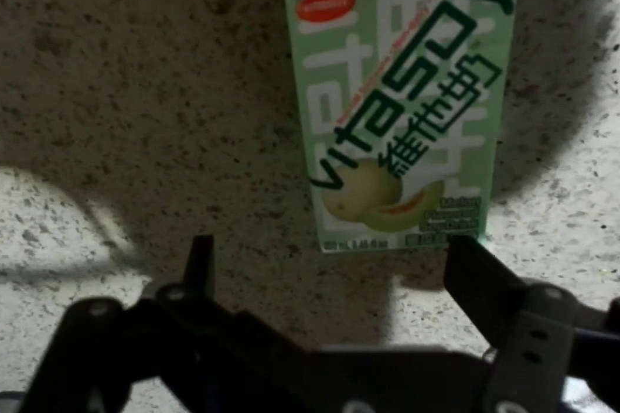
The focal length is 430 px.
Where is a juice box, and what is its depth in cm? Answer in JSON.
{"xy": [399, 51], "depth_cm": 13.2}
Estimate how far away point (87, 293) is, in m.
0.28
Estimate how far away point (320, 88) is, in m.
0.14
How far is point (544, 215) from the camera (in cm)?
20.3
